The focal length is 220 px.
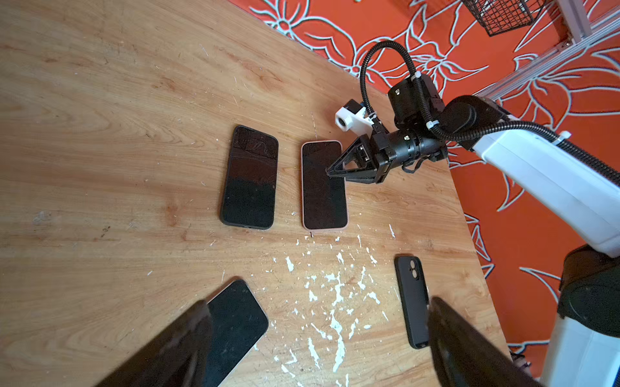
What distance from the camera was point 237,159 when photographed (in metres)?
0.322

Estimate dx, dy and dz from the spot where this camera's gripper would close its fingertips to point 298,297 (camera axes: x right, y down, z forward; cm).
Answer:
(-2.3, 9.8, 21.7)

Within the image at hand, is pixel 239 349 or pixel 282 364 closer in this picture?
pixel 239 349

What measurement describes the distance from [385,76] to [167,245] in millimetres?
688

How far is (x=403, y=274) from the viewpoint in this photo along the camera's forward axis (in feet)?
1.441

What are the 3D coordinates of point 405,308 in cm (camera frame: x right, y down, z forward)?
(16.9, 21.5, 40.7)

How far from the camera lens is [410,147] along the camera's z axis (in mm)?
349

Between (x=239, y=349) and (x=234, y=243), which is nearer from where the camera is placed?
(x=239, y=349)

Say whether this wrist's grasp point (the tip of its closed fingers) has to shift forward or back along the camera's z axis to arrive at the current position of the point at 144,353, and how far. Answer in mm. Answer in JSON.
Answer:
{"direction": "back", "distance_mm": 30}

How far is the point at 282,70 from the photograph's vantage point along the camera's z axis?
46.1 cm

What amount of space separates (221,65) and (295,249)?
1.048ft

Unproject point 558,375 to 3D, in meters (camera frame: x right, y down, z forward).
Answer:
(0.320, 0.234, 0.286)

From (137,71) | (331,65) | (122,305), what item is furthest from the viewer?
(331,65)

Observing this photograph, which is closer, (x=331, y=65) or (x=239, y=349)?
(x=239, y=349)

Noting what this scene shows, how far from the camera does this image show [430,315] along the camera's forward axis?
0.303ft

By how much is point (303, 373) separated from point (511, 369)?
291 mm

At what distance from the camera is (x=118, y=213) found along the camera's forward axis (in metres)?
0.235

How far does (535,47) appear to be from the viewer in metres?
0.621

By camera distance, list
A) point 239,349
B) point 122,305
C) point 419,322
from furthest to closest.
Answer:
point 419,322 > point 239,349 > point 122,305

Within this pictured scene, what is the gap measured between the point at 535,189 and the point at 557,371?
22.9 centimetres

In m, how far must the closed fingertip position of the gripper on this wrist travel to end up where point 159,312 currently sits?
0.220

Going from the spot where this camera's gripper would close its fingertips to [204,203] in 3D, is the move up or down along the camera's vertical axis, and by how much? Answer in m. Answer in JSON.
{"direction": "up", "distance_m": 0.030}

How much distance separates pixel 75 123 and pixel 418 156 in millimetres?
453

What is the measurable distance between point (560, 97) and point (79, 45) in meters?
1.048

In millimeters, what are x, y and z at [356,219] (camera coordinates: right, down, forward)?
(81, 60, 427)

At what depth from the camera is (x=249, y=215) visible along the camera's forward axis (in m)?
0.303

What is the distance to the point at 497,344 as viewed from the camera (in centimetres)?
53.8
